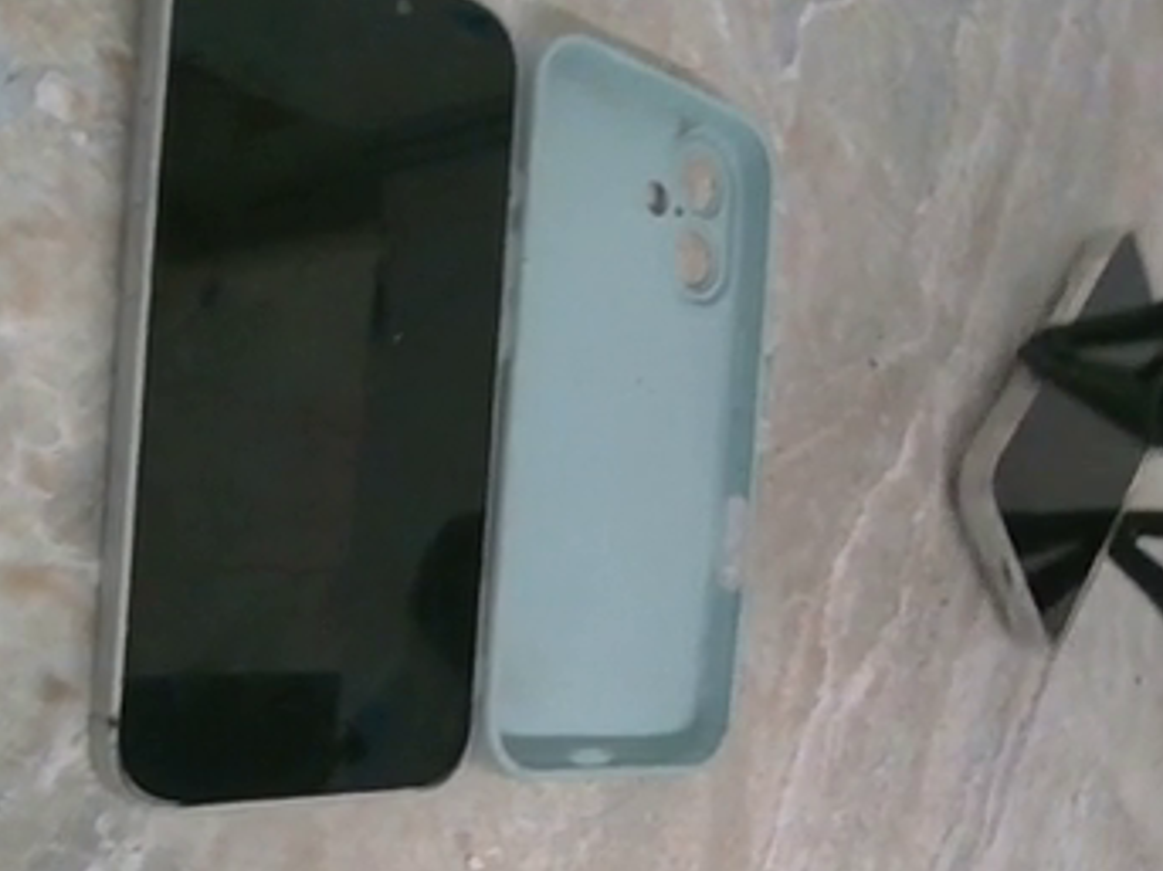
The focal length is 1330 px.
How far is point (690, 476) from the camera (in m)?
0.31
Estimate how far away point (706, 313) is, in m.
0.31
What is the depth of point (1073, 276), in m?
0.46
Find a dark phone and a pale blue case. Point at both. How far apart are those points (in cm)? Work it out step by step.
Dark phone: at (1062, 482), depth ≈ 42.5 cm
Pale blue case: at (632, 367), depth ≈ 29.4 cm
Gap in the image plane ≈ 13.5 cm
Depth gap = 42.5 - 29.4 = 13.1 cm
Straight-line distance = √(gap in the image plane² + depth gap²) = √(13.5² + 13.1²) = 18.8 cm
